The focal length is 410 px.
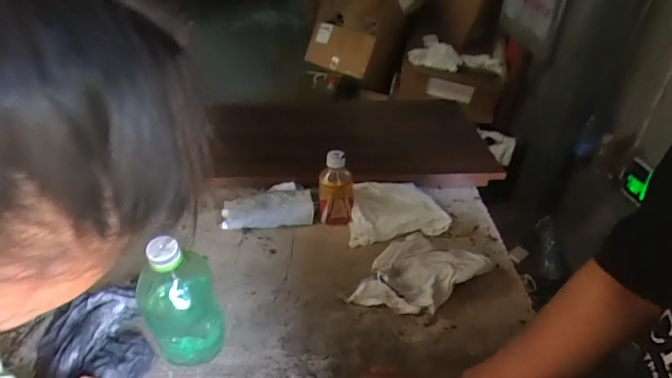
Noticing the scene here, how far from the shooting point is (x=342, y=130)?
4.048 ft

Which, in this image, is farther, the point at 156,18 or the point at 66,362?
the point at 66,362

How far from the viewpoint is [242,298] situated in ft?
1.978

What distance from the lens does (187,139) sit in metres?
0.240

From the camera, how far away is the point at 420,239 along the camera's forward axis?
0.664 metres

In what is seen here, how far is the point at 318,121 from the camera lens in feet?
3.908

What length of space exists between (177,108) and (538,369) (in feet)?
1.348

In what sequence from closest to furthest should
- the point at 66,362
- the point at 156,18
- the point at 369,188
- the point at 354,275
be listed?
the point at 156,18, the point at 66,362, the point at 354,275, the point at 369,188

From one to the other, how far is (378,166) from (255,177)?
666 millimetres

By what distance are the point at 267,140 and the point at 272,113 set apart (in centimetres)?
7.4

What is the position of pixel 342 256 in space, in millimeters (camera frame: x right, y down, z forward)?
(11, 114, 690)

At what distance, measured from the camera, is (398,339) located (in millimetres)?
553

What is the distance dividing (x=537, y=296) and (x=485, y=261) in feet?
4.510

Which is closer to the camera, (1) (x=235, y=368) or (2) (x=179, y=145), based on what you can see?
(2) (x=179, y=145)

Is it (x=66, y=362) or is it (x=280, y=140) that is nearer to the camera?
(x=66, y=362)

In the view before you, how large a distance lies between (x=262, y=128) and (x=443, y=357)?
2.470ft

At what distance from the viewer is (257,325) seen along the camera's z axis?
56.7cm

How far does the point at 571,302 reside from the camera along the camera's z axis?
0.410m

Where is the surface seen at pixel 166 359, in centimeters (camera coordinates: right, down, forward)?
(-21.5, 21.6, 51.6)

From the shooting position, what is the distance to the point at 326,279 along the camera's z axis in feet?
2.105

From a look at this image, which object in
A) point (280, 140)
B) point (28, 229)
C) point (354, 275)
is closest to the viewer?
point (28, 229)

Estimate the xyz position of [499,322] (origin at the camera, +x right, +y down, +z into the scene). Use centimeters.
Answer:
(23.5, 19.1, 58.6)

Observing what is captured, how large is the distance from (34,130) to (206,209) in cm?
61.9
